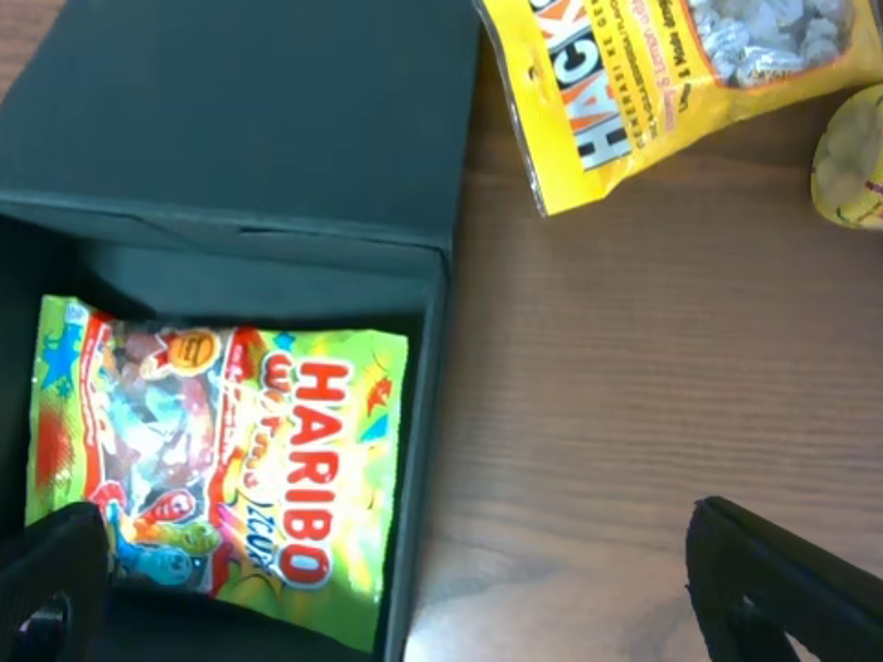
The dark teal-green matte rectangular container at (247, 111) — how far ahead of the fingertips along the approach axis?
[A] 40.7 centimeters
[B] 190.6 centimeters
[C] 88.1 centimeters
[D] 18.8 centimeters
D
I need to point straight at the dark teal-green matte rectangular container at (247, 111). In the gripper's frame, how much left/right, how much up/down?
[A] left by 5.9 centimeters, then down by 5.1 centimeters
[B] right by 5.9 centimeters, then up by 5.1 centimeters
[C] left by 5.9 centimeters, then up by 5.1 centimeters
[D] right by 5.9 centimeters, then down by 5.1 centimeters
C
